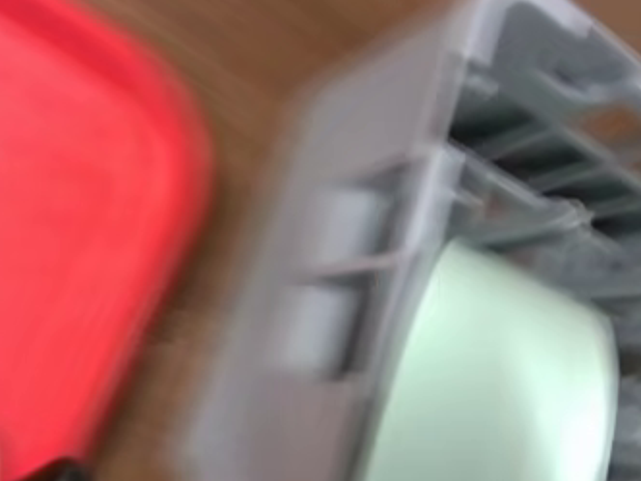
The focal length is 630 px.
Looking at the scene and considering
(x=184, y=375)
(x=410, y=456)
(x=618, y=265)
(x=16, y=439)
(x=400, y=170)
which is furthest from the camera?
(x=618, y=265)

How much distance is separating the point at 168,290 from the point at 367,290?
0.086 meters

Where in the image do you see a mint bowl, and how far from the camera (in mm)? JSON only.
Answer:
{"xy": [501, 427], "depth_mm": 133}

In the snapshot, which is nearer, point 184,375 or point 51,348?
point 51,348

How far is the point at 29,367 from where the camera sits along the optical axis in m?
0.193

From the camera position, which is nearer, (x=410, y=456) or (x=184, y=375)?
(x=410, y=456)

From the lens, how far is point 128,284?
0.206 meters

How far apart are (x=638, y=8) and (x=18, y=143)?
0.303 metres

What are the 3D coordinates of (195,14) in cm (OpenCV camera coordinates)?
(-4.5, -8.3, 23.8)

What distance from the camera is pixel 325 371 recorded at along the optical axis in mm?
160

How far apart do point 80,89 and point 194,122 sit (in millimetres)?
39

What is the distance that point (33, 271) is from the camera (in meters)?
0.198

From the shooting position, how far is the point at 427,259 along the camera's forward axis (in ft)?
0.486

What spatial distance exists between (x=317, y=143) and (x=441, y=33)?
61mm

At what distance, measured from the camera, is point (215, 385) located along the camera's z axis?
0.212 m

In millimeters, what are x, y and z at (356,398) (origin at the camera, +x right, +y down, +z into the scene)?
(8, 35, 138)

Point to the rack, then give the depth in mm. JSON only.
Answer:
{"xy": [319, 302], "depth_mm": 171}

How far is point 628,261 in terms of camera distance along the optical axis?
0.985 feet

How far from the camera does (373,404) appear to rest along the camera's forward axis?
0.136 metres
